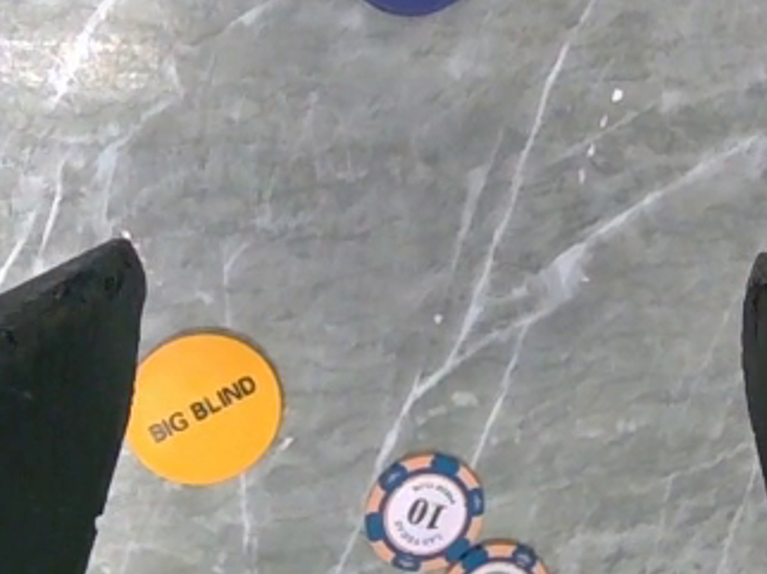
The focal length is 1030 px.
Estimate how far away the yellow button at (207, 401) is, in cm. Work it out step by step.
Real size ~ 4.9 cm
Opposite edges: (194, 485), (219, 332)
Size in pixels = sqrt((219 - 194)**2 + (485 - 332)**2) = 155 px
Distance from the camera = focal length * real size / size in pixels = 1030 * 4.9 / 155 = 32.6 cm
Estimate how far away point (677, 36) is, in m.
0.352
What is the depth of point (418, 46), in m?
0.330
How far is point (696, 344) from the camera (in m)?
0.364
